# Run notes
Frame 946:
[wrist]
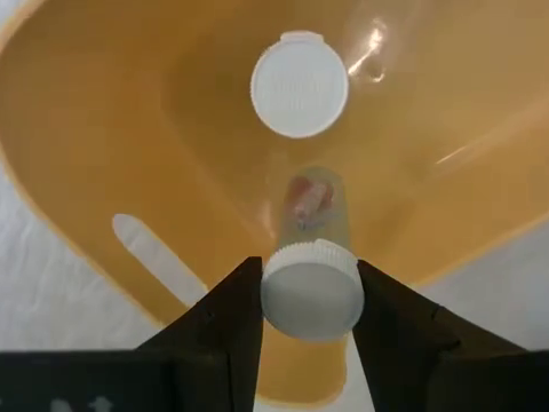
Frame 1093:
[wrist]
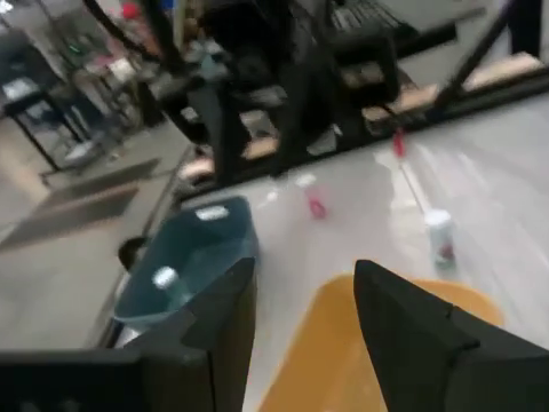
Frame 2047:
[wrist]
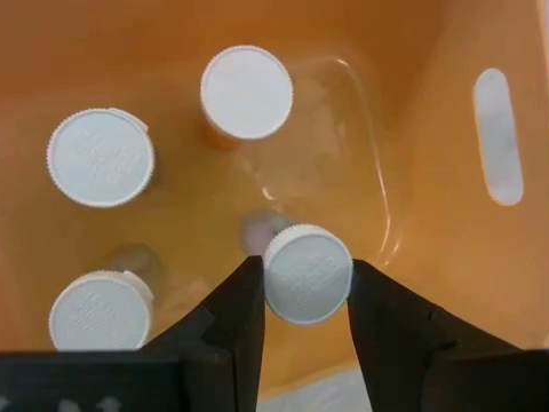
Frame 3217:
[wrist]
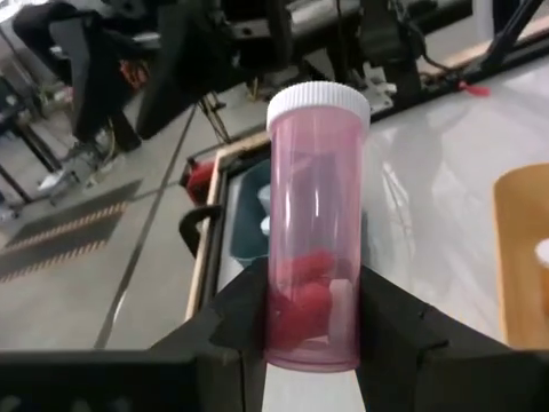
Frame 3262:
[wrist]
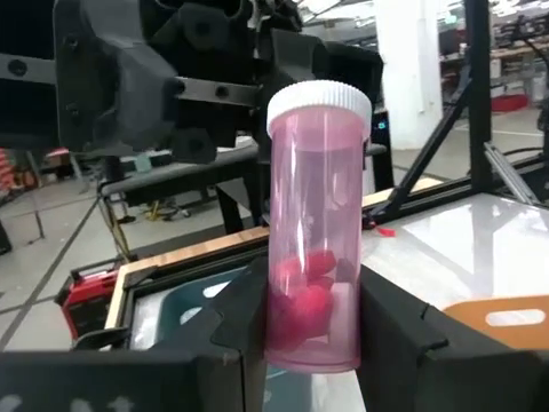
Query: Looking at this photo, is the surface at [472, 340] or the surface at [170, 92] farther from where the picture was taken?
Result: The surface at [170, 92].
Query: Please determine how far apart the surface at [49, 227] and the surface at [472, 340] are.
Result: 207.2 inches.
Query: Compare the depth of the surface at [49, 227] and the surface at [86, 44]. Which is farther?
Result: The surface at [49, 227].
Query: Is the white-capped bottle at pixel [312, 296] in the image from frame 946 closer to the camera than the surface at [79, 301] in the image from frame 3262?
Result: Yes.
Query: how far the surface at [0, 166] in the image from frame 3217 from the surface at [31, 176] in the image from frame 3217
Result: 12.3 inches.
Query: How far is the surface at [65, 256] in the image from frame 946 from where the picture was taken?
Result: 8.0 inches.
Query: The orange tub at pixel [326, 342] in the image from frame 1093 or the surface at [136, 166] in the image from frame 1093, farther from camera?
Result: The surface at [136, 166] in the image from frame 1093.
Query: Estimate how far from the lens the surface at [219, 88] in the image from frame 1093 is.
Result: 11.2 inches.
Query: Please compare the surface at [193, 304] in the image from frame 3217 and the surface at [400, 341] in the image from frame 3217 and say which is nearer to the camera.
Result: The surface at [400, 341] in the image from frame 3217.
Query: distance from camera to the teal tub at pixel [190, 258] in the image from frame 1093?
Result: 22.4 inches.
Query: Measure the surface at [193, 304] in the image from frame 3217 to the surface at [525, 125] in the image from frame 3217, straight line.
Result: 19.4 inches.
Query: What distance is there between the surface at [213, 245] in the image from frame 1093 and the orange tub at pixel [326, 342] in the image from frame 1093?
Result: 11.4 inches.
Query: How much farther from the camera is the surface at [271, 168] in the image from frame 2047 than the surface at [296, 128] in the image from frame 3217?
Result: 3.1 inches.
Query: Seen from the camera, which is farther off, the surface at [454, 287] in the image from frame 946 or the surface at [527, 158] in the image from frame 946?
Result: The surface at [454, 287] in the image from frame 946.
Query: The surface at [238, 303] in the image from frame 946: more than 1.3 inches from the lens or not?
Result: Yes.
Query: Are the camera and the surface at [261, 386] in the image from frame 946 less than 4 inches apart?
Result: No.
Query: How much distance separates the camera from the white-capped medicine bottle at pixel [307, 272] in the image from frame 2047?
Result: 4.0 inches.
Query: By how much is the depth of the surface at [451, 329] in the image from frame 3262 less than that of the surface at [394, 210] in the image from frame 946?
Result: 4.5 inches.
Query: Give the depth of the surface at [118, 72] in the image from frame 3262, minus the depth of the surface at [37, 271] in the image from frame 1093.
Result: -101.1 inches.
